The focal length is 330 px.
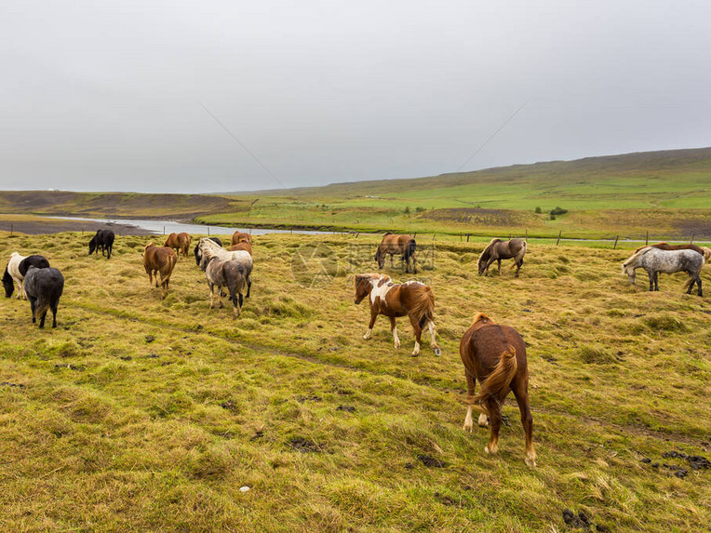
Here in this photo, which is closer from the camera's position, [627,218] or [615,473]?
[615,473]

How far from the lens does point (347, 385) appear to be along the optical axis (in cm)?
755

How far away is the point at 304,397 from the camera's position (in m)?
6.97

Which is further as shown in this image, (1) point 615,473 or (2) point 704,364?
(2) point 704,364

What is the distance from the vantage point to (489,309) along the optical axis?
1397 centimetres

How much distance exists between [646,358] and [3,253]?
3617cm

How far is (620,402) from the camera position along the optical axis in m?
7.06

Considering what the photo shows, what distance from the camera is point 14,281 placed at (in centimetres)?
1380

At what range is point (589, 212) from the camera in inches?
2664

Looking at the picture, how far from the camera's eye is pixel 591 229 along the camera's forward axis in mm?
54894

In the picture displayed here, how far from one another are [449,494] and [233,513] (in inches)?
102

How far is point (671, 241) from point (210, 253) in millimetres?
49276

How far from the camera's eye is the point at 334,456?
16.2ft

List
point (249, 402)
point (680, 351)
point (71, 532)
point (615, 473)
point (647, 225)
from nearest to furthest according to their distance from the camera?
point (71, 532) < point (615, 473) < point (249, 402) < point (680, 351) < point (647, 225)

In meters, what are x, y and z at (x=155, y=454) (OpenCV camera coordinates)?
(-2.80, 2.64, 4.75)

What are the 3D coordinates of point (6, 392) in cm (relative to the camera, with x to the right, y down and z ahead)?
(-641, 232, 629)

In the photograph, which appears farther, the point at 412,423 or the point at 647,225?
the point at 647,225

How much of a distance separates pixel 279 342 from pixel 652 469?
8649 millimetres

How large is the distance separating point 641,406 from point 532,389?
205cm

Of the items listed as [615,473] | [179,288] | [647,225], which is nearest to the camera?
[615,473]

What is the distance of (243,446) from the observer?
501 centimetres

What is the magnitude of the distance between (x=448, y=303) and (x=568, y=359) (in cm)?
578

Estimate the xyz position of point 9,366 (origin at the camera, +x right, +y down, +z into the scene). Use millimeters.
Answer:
(-7846, 2265, 7755)
